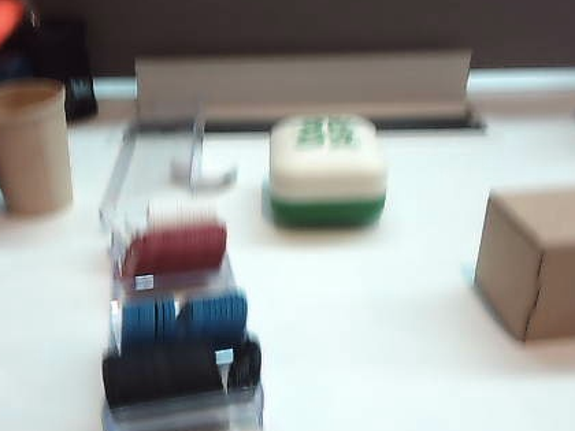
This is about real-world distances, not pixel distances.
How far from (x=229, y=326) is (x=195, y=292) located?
0.256 ft

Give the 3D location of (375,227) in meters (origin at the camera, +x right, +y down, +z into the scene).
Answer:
(0.067, 0.009, 0.475)

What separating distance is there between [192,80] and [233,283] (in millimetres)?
367

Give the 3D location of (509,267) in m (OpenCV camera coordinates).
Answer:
(0.126, 0.030, 0.360)

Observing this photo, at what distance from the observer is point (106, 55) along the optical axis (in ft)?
2.390

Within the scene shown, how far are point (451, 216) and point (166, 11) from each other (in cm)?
41.0

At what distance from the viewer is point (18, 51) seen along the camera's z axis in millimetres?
614

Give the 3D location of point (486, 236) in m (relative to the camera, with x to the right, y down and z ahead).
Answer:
(0.121, 0.013, 0.386)

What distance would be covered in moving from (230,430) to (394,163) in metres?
0.341

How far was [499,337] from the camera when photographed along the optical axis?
36.3cm

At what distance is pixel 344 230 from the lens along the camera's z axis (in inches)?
18.57

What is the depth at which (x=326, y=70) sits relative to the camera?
0.701m

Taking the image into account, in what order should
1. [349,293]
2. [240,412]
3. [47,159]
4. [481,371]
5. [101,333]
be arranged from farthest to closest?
[47,159]
[349,293]
[101,333]
[481,371]
[240,412]

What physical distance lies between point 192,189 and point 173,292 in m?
0.143

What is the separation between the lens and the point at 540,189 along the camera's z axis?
381 mm

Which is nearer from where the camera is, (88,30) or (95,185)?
(95,185)

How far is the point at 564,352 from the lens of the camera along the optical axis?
352 mm

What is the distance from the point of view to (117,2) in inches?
27.39

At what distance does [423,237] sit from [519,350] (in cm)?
12.7

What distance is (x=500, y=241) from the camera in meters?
0.370

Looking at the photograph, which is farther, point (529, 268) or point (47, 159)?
point (47, 159)

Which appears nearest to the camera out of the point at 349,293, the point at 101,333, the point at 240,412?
the point at 240,412

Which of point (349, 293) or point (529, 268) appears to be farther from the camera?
point (349, 293)
